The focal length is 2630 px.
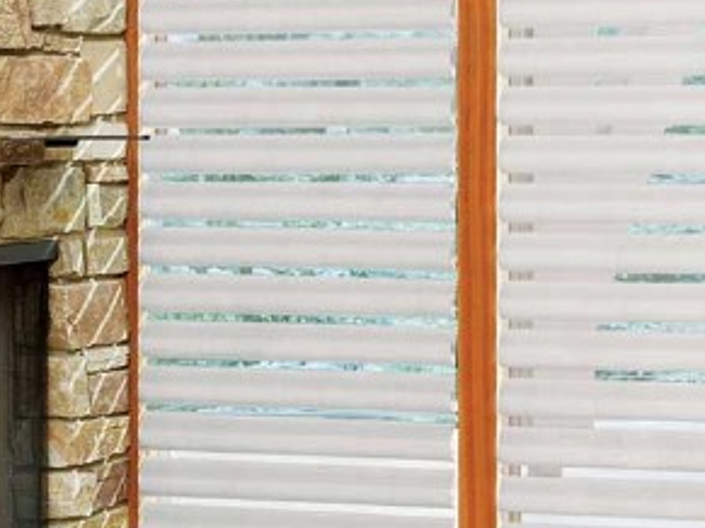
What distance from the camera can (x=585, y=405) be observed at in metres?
6.68

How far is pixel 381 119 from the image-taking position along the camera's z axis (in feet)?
22.6

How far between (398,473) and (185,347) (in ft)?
2.28

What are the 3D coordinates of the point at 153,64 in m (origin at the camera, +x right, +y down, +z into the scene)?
(-0.53, -0.53, 7.16)

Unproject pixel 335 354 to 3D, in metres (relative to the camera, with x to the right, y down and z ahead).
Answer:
(-0.04, 0.24, 6.96)

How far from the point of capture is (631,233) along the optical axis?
6.62 m

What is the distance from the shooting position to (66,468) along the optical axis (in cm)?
691

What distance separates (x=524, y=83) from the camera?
6.74 meters

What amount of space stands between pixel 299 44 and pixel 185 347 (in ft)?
2.87

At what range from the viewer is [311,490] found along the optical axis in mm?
7017

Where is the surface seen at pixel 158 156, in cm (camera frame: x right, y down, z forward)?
(-51, -29, 715)

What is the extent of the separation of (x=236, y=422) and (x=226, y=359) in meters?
0.17

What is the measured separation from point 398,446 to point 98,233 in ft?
3.18

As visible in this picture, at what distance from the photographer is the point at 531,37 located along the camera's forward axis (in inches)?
265

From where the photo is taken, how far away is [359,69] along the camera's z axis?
6.92 meters

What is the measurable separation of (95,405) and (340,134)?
3.15 ft

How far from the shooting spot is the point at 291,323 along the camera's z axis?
277 inches
